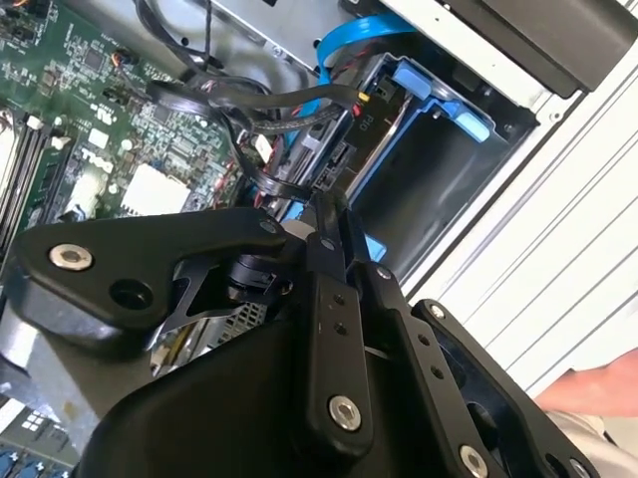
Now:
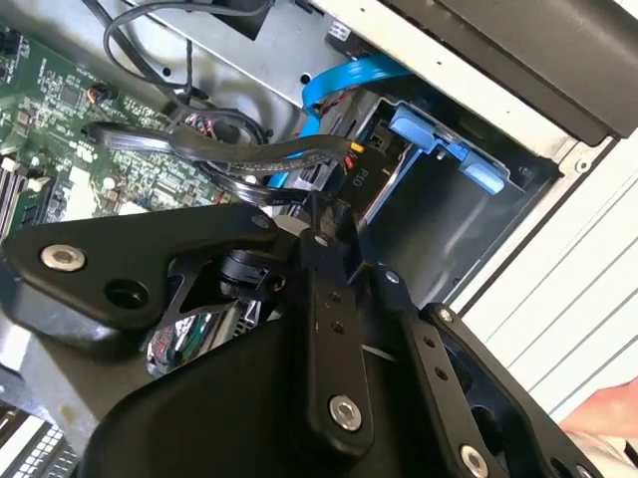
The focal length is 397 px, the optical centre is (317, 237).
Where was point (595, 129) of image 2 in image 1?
[567, 83]
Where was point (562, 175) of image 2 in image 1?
[539, 124]
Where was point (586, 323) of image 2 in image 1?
[567, 297]
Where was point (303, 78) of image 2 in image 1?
[315, 42]
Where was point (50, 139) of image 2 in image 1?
[72, 101]
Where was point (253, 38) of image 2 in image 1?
[272, 4]
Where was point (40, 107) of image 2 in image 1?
[65, 69]
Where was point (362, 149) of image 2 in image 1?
[368, 98]
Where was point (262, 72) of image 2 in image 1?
[279, 36]
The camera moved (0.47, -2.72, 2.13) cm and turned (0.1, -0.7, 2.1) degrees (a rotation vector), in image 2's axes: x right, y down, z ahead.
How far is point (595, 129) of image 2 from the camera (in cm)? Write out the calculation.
Same point in image 1: (567, 83)
Lens distortion: small
Without the rotation = (567, 83) rotated by (-0.1, 0.7, -2.1) degrees = (568, 73)
Shift in y = 73 − 129 = -56 px
Pixels from centre = 73 − 237 = -164 px
Depth = (focal length × move down − pixels from centre × move ahead) ÷ shift = (397 × (-2.72) − (-164) × 2.13) ÷ (-56) = (-1079.84 − (-349.32)) ÷ (-56) = -730.52 ÷ (-56) = 13.0 cm
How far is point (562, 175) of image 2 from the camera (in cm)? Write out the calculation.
Same point in image 1: (539, 124)
Lens distortion: small
Without the rotation = (539, 124) rotated by (-0.1, 0.7, -2.1) degrees = (541, 116)
Shift in y = 116 − 175 = -59 px
Pixels from centre = 116 − 237 = -121 px
Depth = (focal length × move down − pixels from centre × move ahead) ÷ shift = (397 × (-2.72) − (-121) × 2.13) ÷ (-59) = (-1079.84 − (-257.73)) ÷ (-59) = -822.11 ÷ (-59) = 13.9 cm
